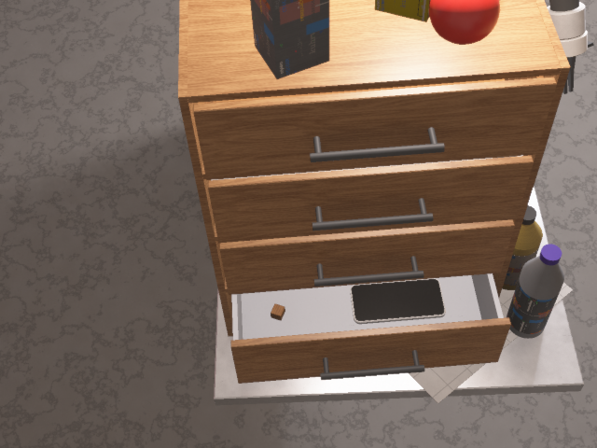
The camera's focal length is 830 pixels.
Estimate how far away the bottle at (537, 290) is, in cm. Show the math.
True size ≈ 6.2 cm
Edges: (517, 284), (557, 297)
Size in pixels = √((557 - 517)² + (297 - 284)²) = 42 px
Distance = focal length × true size / size in pixels = 830 × 6.2 / 42 = 122.5 cm
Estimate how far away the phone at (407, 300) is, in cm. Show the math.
True size ≈ 15.3 cm
Edges: (352, 305), (442, 297)
Size in pixels = √((442 - 352)² + (305 - 297)²) = 90 px
Distance = focal length × true size / size in pixels = 830 × 15.3 / 90 = 141.1 cm
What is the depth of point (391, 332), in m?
1.236
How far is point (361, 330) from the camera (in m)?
1.239
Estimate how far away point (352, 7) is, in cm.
102.8
